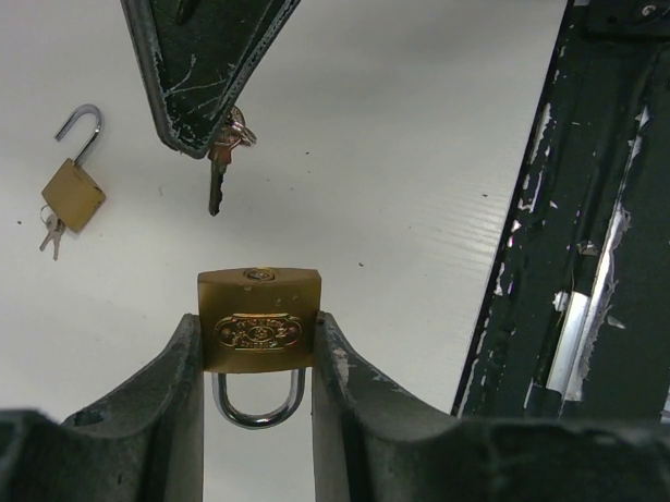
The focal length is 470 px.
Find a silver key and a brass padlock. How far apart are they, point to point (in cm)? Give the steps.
Silver key: at (55, 223), depth ≈ 50.5 cm
Brass padlock: at (256, 302), depth ≈ 13.7 cm
Gap in the image plane ≈ 23.3 cm
Depth gap = 50.5 − 13.7 = 36.8 cm
Distance = √(gap in the image plane² + depth gap²) = √(23.3² + 36.8²) = 43.6 cm
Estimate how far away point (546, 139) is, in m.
0.346
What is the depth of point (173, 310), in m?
0.443
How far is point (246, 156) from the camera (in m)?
0.438
